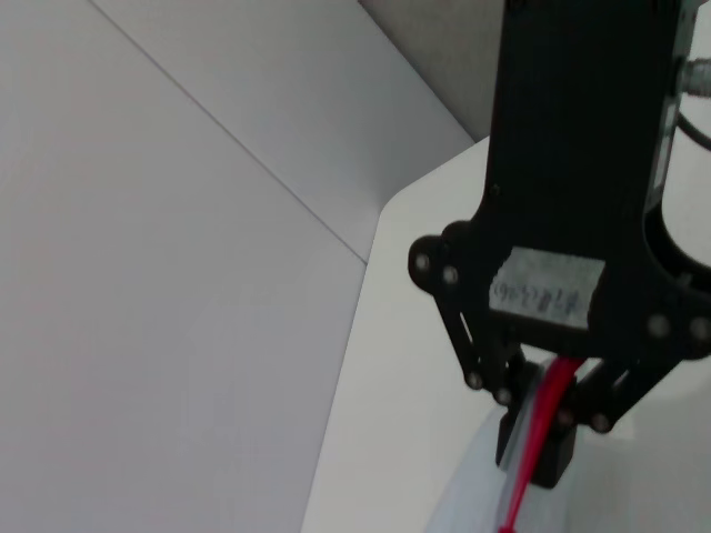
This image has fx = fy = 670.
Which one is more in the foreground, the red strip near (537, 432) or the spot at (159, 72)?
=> The red strip near (537, 432).
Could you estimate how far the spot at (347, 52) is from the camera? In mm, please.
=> About 574 millimeters.
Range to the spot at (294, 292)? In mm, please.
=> About 460 millimeters.
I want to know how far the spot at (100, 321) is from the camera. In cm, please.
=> About 35.5 centimeters.
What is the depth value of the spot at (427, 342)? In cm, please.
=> About 39.2 centimeters.
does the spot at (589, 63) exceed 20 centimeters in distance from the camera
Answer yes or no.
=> No.
